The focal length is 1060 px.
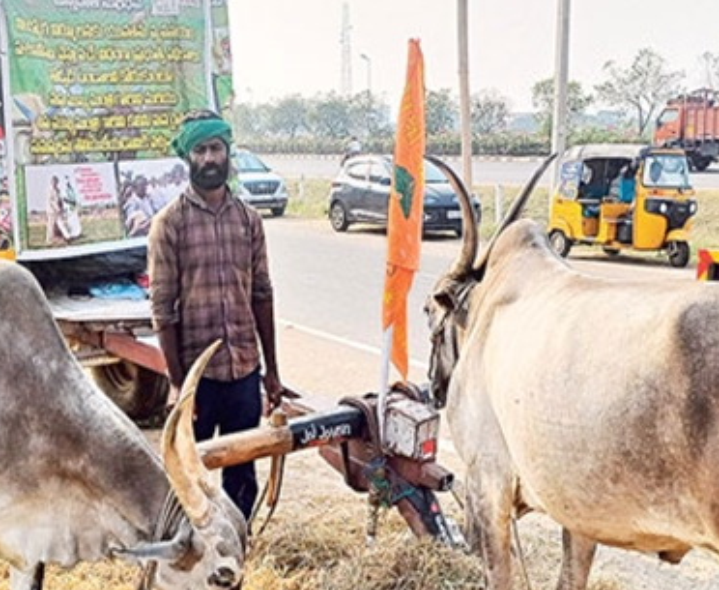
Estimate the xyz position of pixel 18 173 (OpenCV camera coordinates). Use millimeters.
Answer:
(-2250, -798, 7032)

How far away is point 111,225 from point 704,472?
5.61 m

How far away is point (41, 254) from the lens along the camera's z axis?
285 inches

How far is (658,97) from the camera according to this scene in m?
63.9

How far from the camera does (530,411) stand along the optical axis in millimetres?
3527

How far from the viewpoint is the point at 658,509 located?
3.05 m

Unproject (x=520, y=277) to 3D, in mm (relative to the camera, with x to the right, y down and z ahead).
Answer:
(632, -65, 4175)

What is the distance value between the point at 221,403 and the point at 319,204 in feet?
77.7

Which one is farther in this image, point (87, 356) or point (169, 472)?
point (87, 356)

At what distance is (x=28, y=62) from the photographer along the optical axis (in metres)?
7.02

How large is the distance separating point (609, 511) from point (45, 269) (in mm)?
5809

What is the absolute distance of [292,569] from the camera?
5.04 meters

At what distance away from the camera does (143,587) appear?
3.44m

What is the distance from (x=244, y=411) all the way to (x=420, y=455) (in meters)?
0.96

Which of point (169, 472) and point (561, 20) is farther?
point (561, 20)

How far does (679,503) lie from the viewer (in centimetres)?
297

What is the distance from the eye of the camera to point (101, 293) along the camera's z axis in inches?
318

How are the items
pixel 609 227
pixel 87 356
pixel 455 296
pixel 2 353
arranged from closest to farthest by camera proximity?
pixel 2 353 → pixel 455 296 → pixel 87 356 → pixel 609 227

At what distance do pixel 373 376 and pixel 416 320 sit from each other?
7.68ft

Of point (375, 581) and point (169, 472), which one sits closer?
point (169, 472)

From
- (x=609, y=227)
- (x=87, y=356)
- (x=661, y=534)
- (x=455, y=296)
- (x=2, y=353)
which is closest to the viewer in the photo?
(x=661, y=534)

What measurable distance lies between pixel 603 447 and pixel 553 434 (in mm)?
254

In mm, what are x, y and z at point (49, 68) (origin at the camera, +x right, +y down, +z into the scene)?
(-2061, -1494, 7136)
